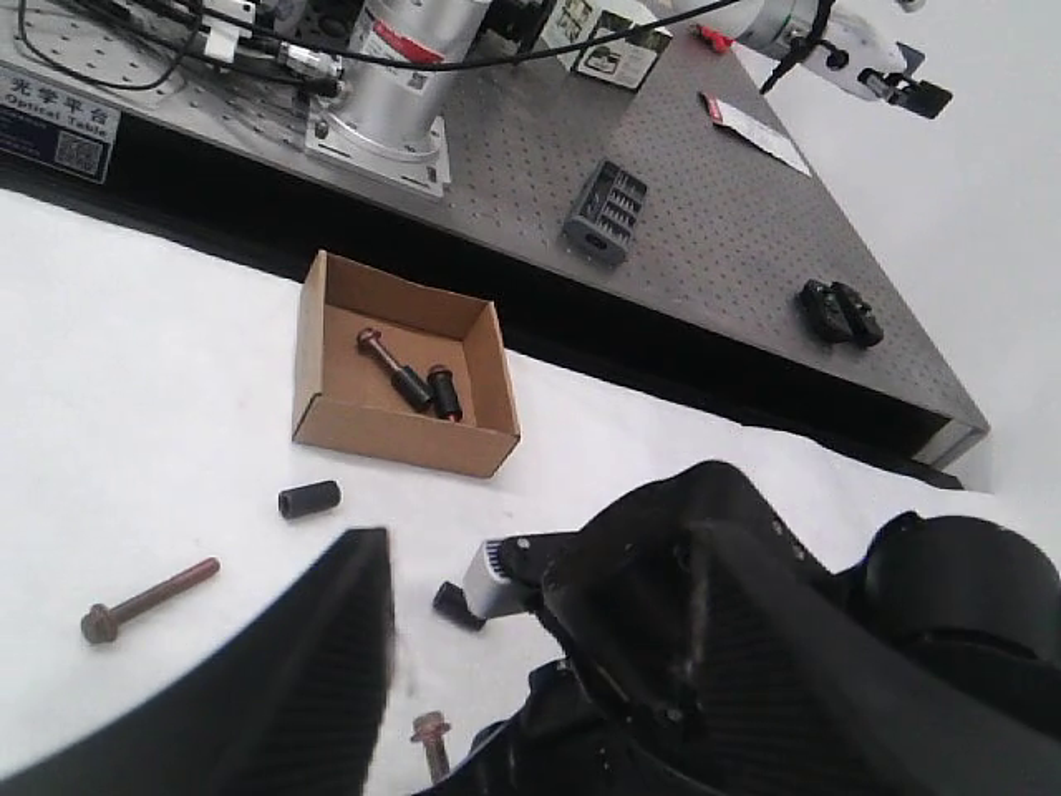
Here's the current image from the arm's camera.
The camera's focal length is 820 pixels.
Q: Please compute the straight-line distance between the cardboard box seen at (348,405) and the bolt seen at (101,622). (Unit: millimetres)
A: 181 millimetres
